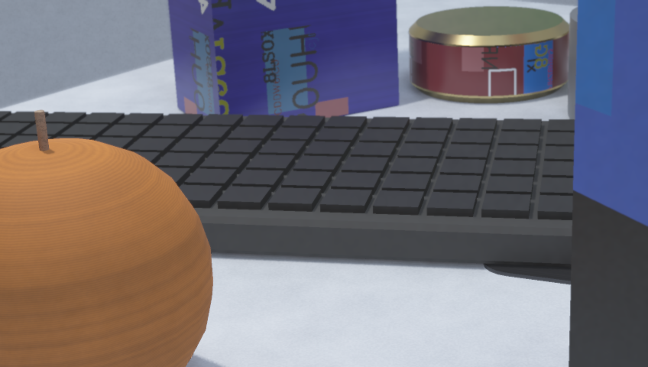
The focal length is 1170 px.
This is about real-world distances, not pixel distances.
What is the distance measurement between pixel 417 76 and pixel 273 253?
0.732ft

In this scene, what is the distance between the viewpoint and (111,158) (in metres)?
0.300

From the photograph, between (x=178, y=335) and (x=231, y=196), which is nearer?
(x=178, y=335)

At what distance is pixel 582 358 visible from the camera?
0.752ft

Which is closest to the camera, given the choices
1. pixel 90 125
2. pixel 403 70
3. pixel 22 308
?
pixel 22 308

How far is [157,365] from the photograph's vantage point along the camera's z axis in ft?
0.961

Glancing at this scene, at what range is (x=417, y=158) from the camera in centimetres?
45.9

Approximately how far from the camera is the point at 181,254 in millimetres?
295

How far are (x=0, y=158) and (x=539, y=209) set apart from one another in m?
0.187

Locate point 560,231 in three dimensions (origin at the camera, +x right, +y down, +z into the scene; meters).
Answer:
(0.079, 0.016, 0.391)

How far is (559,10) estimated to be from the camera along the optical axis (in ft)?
2.659

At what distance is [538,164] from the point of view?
17.89 inches

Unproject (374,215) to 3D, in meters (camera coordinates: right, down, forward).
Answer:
(0.018, 0.011, 0.411)

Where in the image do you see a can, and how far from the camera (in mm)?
(489, 54), 583 mm

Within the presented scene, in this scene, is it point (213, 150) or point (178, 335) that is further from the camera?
point (213, 150)

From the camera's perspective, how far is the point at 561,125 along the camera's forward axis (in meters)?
0.491

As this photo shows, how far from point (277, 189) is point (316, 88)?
0.468 feet

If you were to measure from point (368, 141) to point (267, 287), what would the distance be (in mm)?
111
